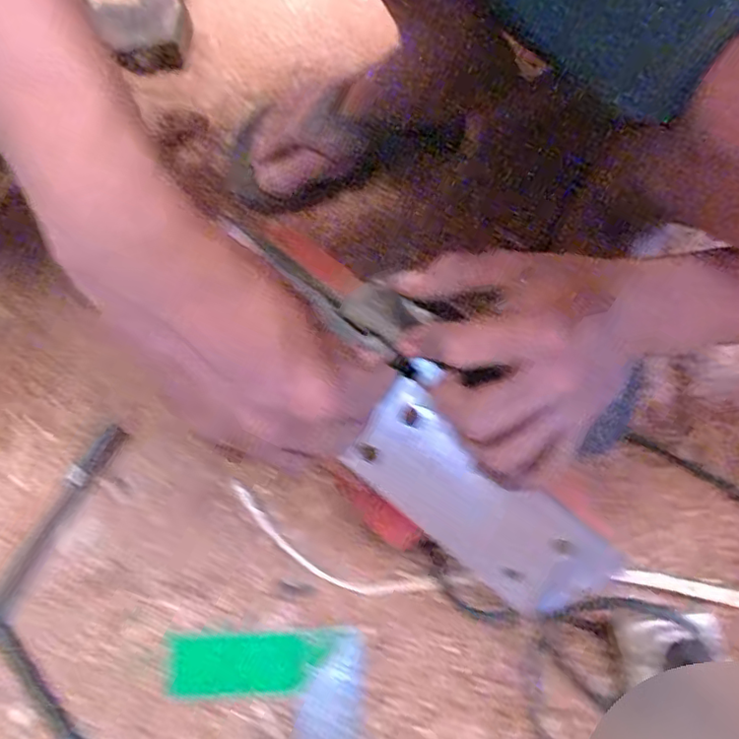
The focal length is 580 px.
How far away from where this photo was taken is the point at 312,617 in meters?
0.412

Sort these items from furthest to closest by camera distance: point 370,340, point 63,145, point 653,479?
point 653,479, point 370,340, point 63,145

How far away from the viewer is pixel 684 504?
460 millimetres

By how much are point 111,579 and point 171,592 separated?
0.042m

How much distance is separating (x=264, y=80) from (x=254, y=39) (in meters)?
0.053

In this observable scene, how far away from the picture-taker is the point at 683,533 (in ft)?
1.476

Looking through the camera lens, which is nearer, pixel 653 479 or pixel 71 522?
pixel 71 522

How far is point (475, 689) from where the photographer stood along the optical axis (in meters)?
0.404

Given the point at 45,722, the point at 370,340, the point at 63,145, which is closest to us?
the point at 63,145

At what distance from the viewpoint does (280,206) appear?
497mm

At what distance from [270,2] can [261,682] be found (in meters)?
0.630

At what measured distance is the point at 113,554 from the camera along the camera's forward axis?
1.344 feet

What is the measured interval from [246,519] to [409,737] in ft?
0.606

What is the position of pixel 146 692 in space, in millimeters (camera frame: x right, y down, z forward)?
(-151, 218, 396)

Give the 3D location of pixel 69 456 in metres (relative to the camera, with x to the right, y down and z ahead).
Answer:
(-0.228, 0.066, 0.444)

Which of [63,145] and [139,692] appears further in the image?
[139,692]

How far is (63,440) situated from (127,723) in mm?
205

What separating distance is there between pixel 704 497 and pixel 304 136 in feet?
1.443

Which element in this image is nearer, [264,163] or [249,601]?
[249,601]

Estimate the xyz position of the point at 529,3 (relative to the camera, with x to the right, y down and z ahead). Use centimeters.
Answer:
(10.6, -24.3, 38.7)

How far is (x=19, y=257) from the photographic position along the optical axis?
1.583 feet

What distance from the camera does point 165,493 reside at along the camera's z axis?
42.5 centimetres

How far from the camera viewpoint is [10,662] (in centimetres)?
38.8
